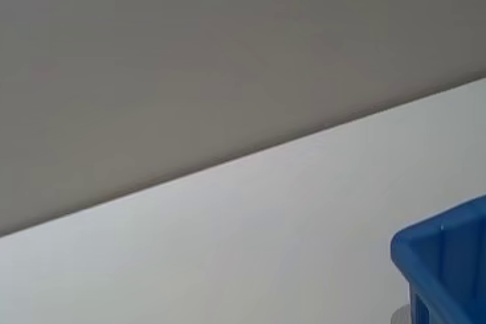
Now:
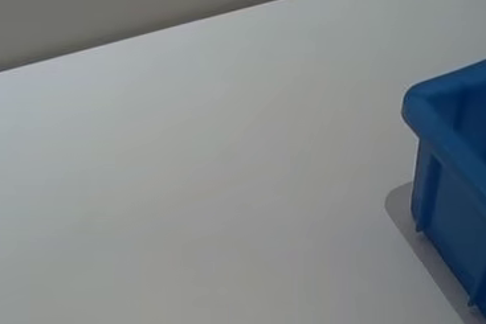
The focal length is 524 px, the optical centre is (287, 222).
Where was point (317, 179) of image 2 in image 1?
[332, 301]
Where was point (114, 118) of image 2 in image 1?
[162, 251]
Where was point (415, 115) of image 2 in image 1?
[399, 258]
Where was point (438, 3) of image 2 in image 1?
[439, 134]
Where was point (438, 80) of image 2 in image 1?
[420, 225]
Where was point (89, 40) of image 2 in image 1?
[142, 182]
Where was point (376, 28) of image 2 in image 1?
[384, 160]
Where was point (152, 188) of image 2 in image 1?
[194, 313]
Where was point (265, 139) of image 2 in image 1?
[288, 266]
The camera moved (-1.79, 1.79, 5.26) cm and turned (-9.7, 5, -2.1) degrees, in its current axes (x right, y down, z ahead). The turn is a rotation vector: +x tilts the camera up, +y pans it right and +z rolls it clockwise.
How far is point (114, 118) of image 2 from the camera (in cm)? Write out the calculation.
In image 1: (162, 251)
Lens distortion: small
Corrected for the turn = (162, 251) rotated by (9.7, -5, 2.1) degrees = (112, 156)
Disparity in y = 156 − 118 = 38 px
Pixels from centre = 156 − 222 = -66 px
Depth = (focal length × move down − pixels from centre × move ahead) / disparity = (524 × 1.79 − (-66) × 5.26) / 38 = (937.96 − (-347.16)) / 38 = 1285.12 / 38 = 33.8 cm
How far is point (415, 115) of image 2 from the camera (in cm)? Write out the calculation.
In image 1: (399, 258)
Lens distortion: small
Corrected for the turn = (399, 258) rotated by (9.7, -5, 2.1) degrees = (352, 172)
Disparity in x = 352 − 415 = -63 px
Pixels from centre = 352 − 287 = 65 px
Depth = (focal length × move right − pixels from centre × move ahead) / disparity = (524 × (-1.79) − 65 × 5.26) / (-63) = (-937.96 − 341.9) / (-63) = -1279.86 / (-63) = 20.3 cm
